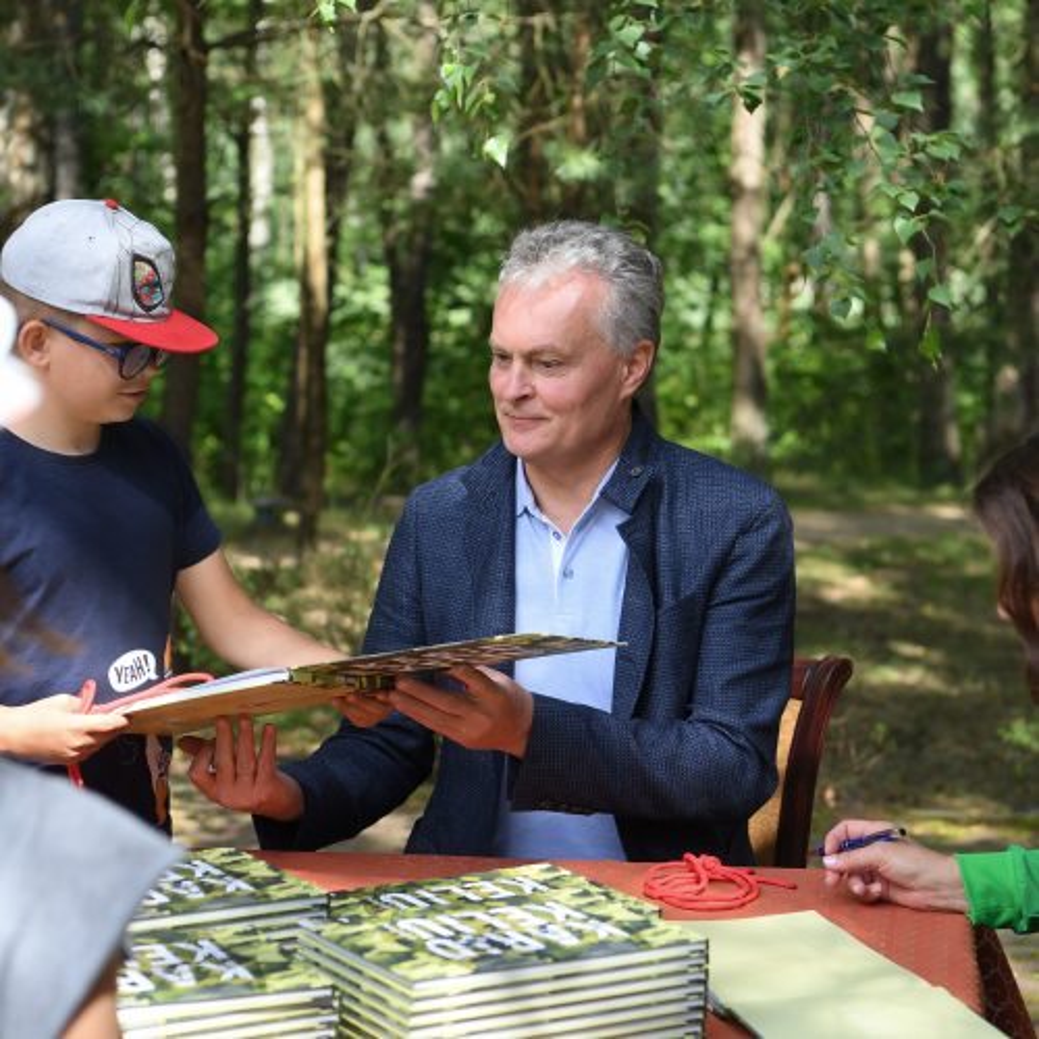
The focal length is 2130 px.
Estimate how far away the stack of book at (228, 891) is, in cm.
220.9
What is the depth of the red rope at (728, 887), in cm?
271.1
